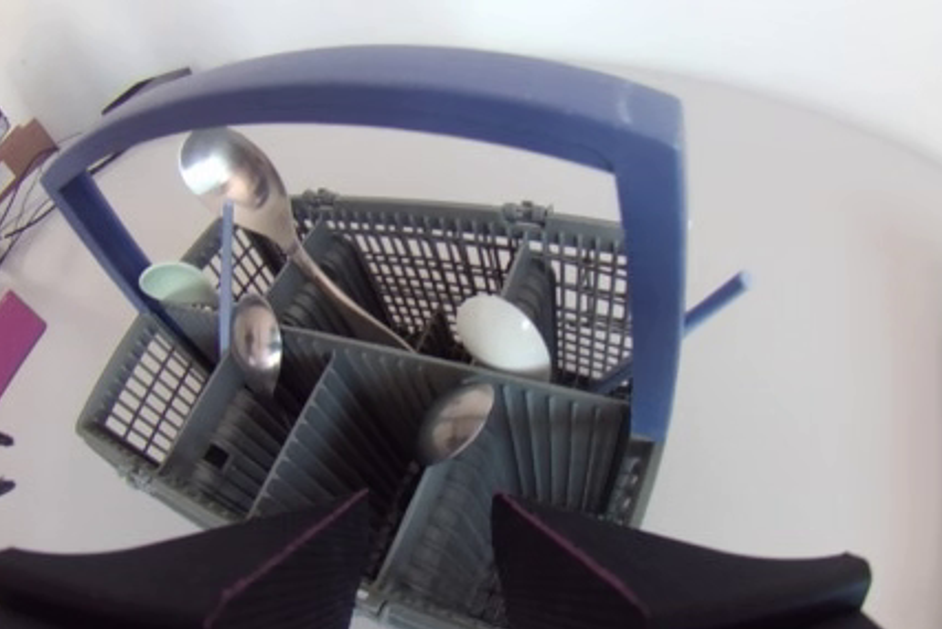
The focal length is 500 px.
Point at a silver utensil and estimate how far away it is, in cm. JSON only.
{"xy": [453, 420], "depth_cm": 14.1}
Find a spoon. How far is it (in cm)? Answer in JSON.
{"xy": [259, 345], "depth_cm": 17.9}
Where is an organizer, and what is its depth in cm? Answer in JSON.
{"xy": [239, 453], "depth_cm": 18.7}
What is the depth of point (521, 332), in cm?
14.3
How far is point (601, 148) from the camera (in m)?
0.068
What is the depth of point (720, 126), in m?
0.378
